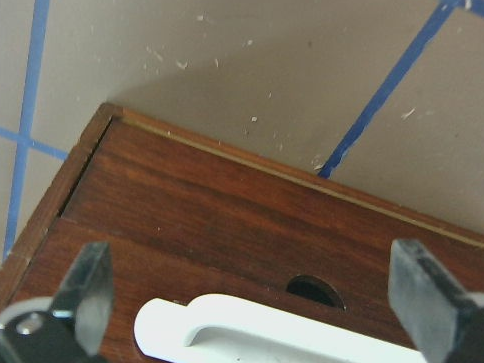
end effector lateral offset to the drawer at (270,210): right by 22 millimeters
fingertip move to the handle at (288,336): right by 22 millimeters; down by 75 millimeters; forward by 55 millimeters
the drawer at (270,210) offset from fingertips along pointing direction: 161 millimeters
